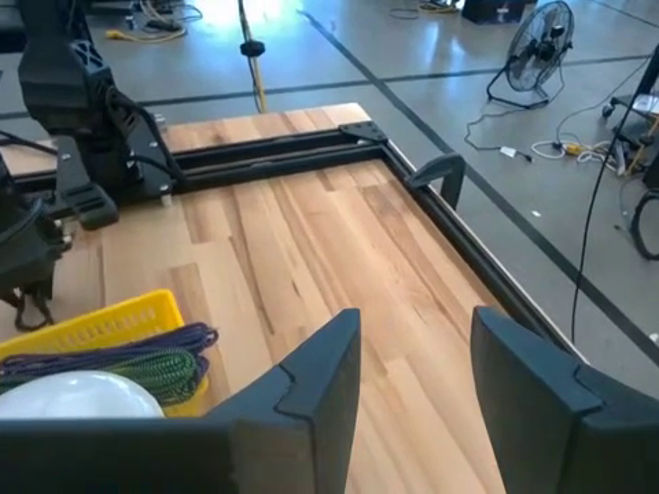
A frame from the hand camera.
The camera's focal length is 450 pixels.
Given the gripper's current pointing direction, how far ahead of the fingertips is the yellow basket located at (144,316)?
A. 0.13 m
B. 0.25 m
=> B. 0.25 m
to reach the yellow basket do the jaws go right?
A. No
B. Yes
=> A. No
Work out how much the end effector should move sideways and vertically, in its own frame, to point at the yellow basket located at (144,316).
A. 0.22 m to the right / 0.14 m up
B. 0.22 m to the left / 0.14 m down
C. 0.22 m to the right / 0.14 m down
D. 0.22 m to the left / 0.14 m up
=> B. 0.22 m to the left / 0.14 m down
